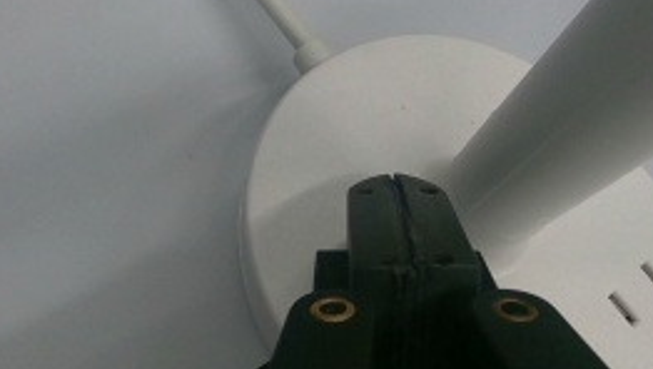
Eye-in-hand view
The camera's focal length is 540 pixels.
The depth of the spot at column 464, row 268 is 0.074 metres.
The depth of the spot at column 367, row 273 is 0.076 metres.
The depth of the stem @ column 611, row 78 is 0.064 metres.
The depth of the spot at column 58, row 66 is 0.150 metres.
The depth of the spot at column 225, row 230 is 0.140 metres.
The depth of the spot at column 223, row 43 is 0.162 metres.
